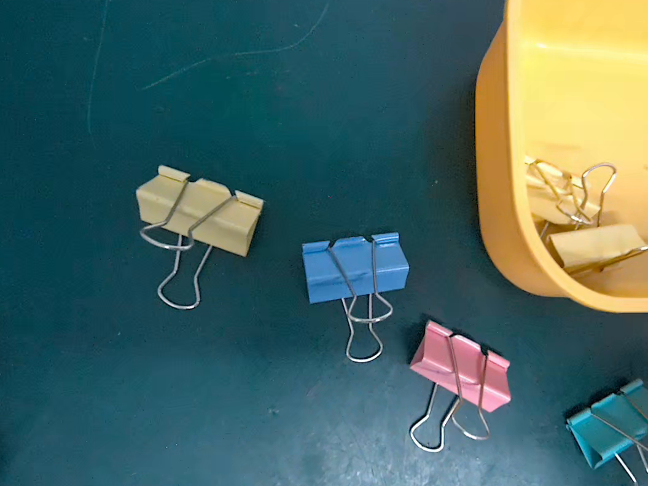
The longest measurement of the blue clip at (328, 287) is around 0.050 meters.
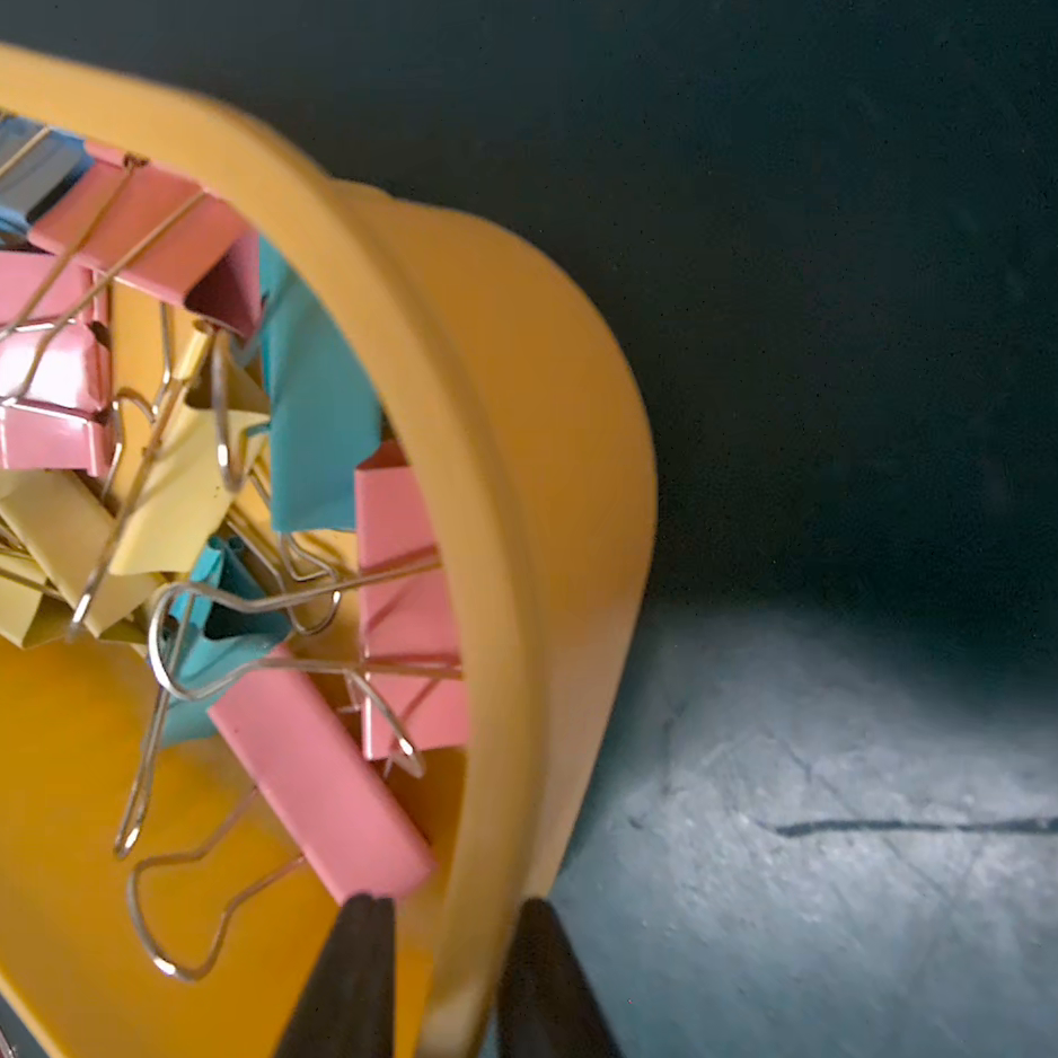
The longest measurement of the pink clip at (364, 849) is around 0.050 meters.
